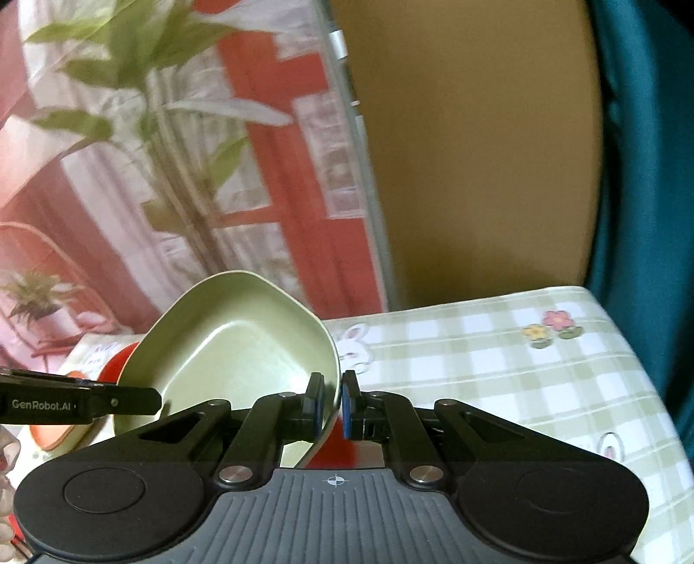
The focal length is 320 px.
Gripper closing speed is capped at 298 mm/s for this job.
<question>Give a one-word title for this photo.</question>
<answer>Gripping</answer>
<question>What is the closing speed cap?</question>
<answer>298 mm/s</answer>
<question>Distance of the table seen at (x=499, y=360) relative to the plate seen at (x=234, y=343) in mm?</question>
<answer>270 millimeters</answer>
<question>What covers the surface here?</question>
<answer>A light checked cloth</answer>
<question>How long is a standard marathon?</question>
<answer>A standard marathon is about 42.2 kilometres long.</answer>
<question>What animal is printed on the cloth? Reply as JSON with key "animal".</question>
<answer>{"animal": "rabbit"}</answer>
